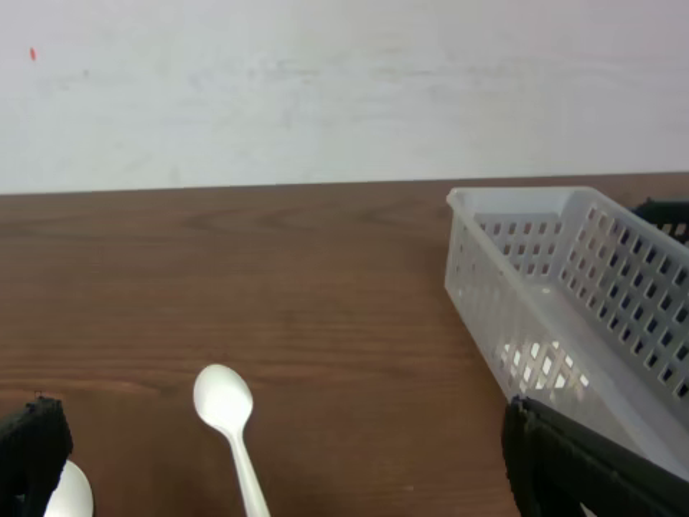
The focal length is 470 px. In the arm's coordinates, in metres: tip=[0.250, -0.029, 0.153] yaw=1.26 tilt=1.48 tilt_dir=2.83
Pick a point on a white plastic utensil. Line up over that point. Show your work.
White plastic utensil: pixel (223, 399)
Going straight down, the gripper lands: below the image
Gap right in the image ≈ -0.032 m
Gap up in the image ≈ 0.146 m
Image right, in the arm's axes = (cos(yaw), sin(yaw)) = (cos(1.26), sin(1.26)) = (0.306, 0.952)
Image up, in the arm's axes = (-sin(yaw), cos(yaw)) = (-0.952, 0.306)
Move = gap right × image right + gap up × image up = -0.032 × (0.306, 0.952) + 0.146 × (-0.952, 0.306) = (-0.149, 0.014) m
Target = tip + move = (0.250, -0.029) + (-0.149, 0.014) = (0.101, -0.015) m
Distance to move = √((-0.149)² + 0.014²) = 0.150 m
Lined up before moving (within 0.02 m)? 0.150 ≥ 0.02, so no
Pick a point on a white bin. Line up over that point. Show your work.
White bin: pixel (596, 306)
Going straight down, the gripper lands: below the image
Gap right in the image ≈ 0.256 m
Gap up in the image ≈ 0.231 m
Image right, in the arm's axes = (cos(yaw), sin(yaw)) = (cos(1.26), sin(1.26)) = (0.306, 0.952)
Image up, in the arm's axes = (-sin(yaw), cos(yaw)) = (-0.952, 0.306)
Move = gap right × image right + gap up × image up = 0.256 × (0.306, 0.952) + 0.231 × (-0.952, 0.306) = (-0.142, 0.314) m
Target = tip + move = (0.250, -0.029) + (-0.142, 0.314) = (0.108, 0.285) m
Distance to move = √((-0.142)² + 0.314²) = 0.345 m
Lined up before moving (within 0.02 m)? 0.345 ≥ 0.02, so no
